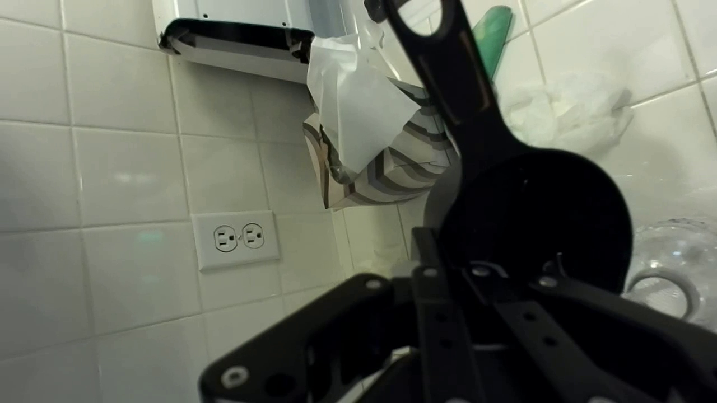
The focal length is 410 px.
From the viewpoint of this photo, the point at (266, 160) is 24 in away.
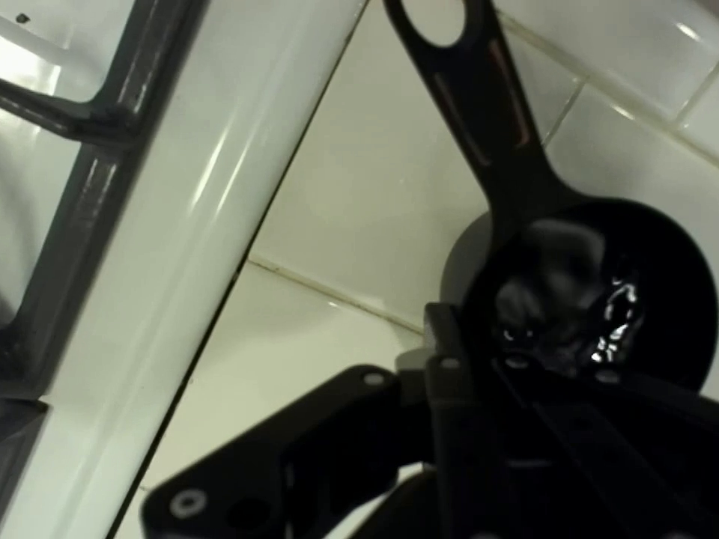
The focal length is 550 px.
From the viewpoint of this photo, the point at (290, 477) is 4 in away.
